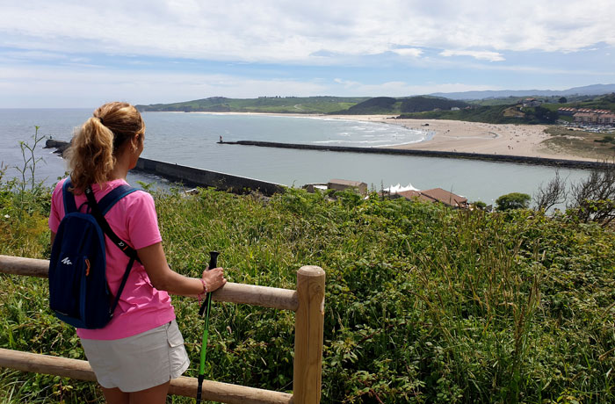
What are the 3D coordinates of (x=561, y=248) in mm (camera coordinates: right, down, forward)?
(2740, 506, 4246)

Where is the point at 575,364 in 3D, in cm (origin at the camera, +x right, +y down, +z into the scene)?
(171, 103, 252)

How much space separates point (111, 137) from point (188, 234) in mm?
3694

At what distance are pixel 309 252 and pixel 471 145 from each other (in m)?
73.6

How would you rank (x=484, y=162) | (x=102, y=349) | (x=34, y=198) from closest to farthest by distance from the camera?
(x=102, y=349), (x=34, y=198), (x=484, y=162)

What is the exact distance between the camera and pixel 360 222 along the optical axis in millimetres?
5109

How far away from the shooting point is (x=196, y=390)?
206 centimetres

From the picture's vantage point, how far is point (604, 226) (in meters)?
5.94

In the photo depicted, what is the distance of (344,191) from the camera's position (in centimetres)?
655

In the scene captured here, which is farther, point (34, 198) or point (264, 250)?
point (34, 198)

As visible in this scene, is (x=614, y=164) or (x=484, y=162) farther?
(x=484, y=162)

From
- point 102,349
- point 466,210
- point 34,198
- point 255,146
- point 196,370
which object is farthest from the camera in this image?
point 255,146

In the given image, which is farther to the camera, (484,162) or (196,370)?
(484,162)

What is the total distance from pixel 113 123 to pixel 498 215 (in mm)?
4652

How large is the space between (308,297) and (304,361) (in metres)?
0.34

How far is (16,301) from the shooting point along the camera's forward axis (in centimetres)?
331

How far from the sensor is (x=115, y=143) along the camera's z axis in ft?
4.96

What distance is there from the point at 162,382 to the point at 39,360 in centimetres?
115

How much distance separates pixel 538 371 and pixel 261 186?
28.6 meters

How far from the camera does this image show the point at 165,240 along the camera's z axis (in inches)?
188

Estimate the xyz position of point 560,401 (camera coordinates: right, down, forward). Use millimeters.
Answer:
(1491, 1176, 2318)

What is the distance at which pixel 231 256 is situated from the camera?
13.3 feet

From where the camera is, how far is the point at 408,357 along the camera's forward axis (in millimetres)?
2686
